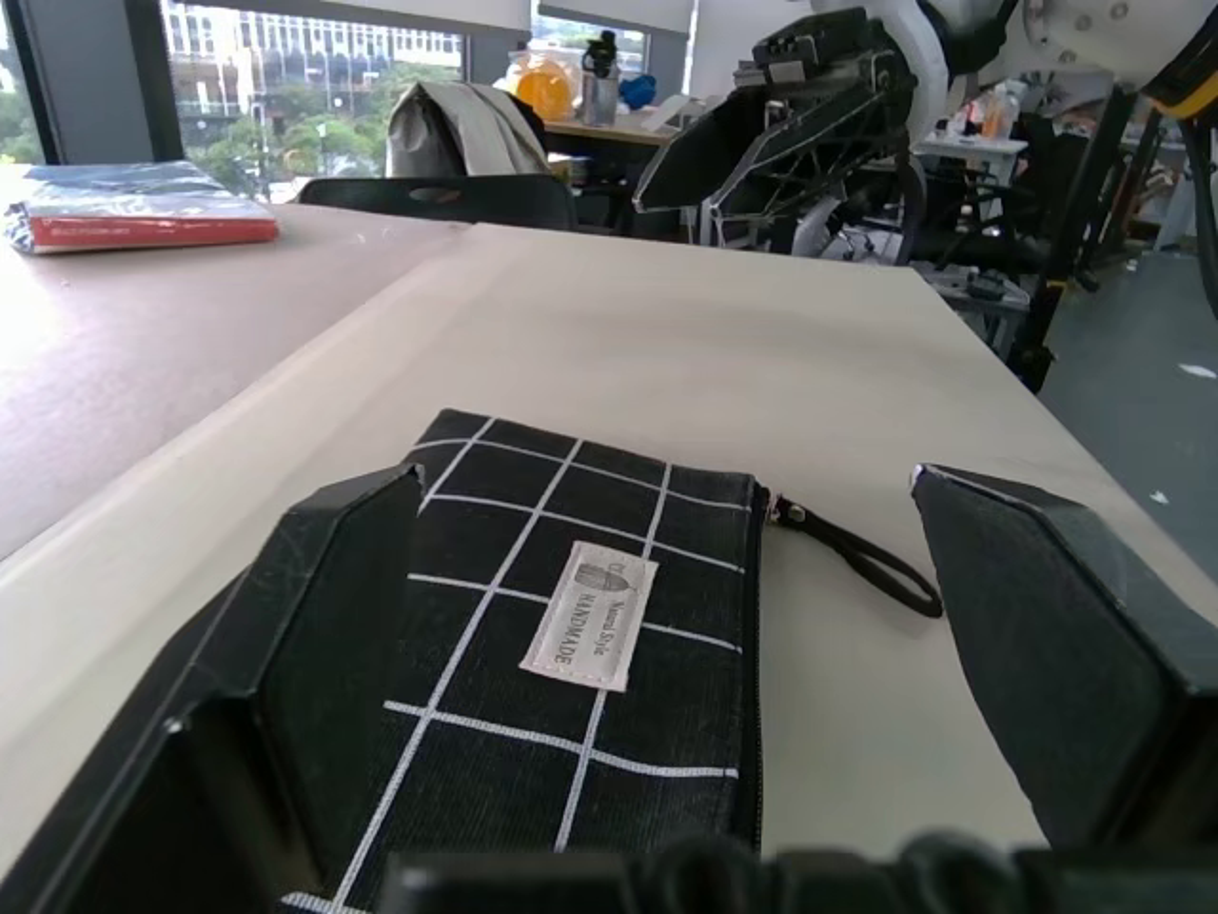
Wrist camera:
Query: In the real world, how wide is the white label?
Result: 1.0 inches
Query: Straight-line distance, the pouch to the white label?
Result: Straight line: 0.9 inches.
